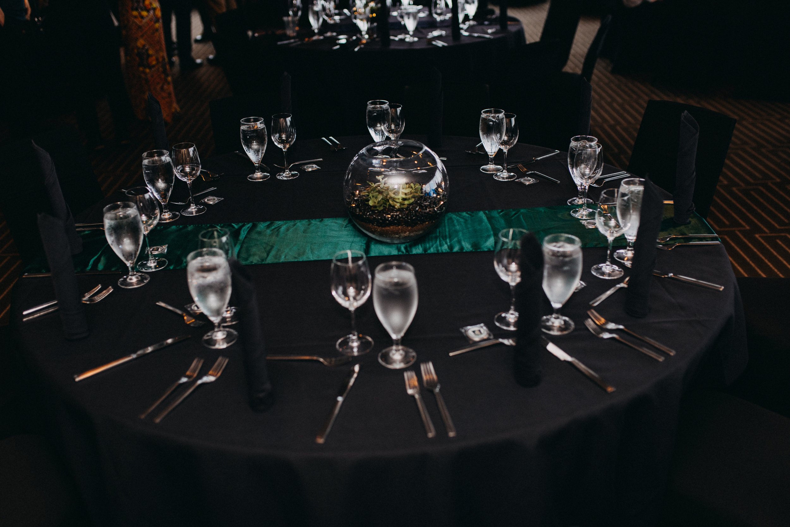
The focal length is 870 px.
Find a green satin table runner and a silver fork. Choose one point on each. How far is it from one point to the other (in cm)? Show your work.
Green satin table runner: at (352, 239), depth ≈ 206.6 cm
Silver fork: at (628, 331), depth ≈ 165.3 cm
Offset across the image ≈ 57.5 cm
Depth offset = 206.6 - 165.3 = 41.3 cm
Total distance = √(offset across the image² + depth offset²) = √(57.5² + 41.3²) = 70.8 cm
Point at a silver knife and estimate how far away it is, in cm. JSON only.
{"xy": [130, 357], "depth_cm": 163.3}
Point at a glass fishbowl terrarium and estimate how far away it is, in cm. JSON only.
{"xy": [396, 190], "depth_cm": 196.3}
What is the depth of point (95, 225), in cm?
215.1
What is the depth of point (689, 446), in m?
1.75
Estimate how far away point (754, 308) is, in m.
2.16
